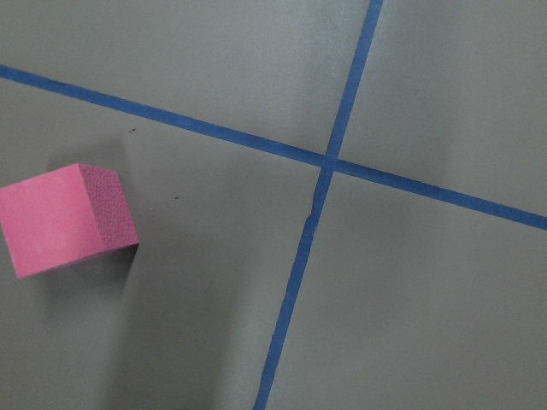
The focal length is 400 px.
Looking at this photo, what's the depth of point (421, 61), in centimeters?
31.1 cm
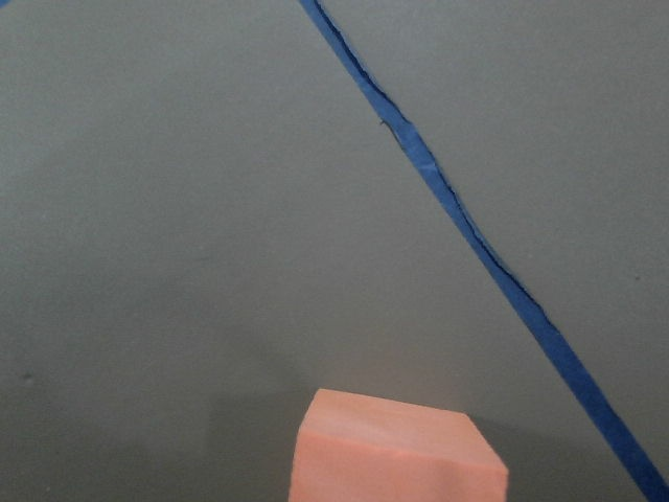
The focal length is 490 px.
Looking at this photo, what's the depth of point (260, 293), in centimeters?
20.9 cm
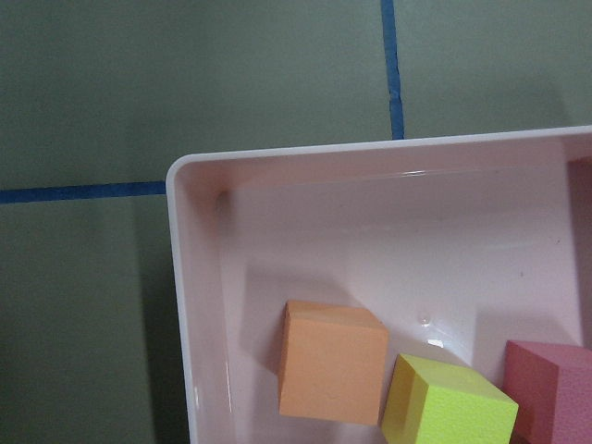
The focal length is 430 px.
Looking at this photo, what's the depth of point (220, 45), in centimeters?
32.8 cm
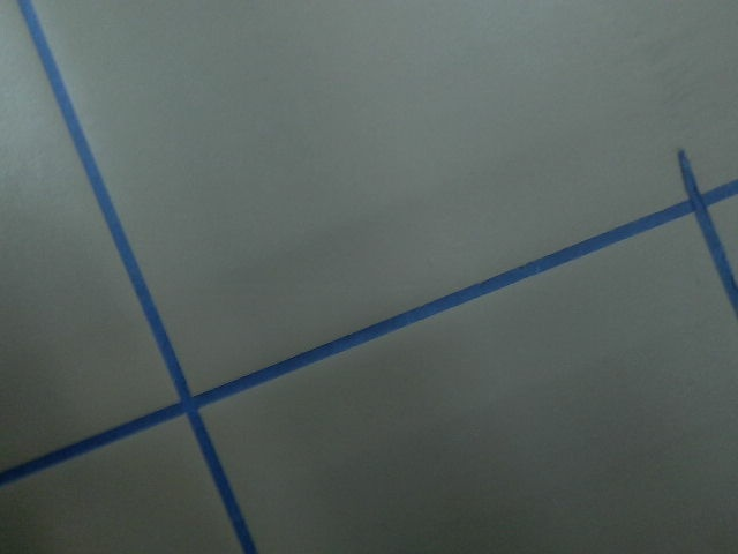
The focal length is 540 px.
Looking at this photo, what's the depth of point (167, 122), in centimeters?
39.7 cm
